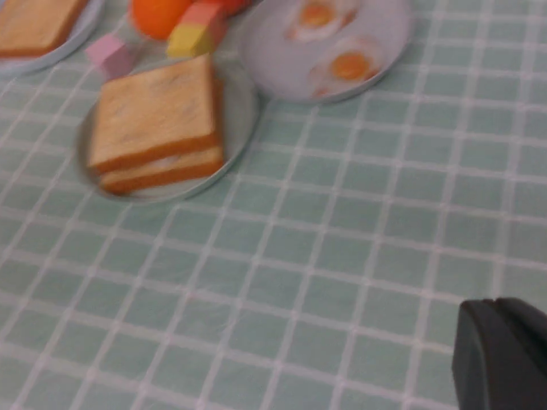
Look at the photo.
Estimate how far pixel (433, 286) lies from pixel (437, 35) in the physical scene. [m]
0.291

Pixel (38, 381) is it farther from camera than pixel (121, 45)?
No

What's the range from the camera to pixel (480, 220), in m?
0.422

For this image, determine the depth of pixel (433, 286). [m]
0.399

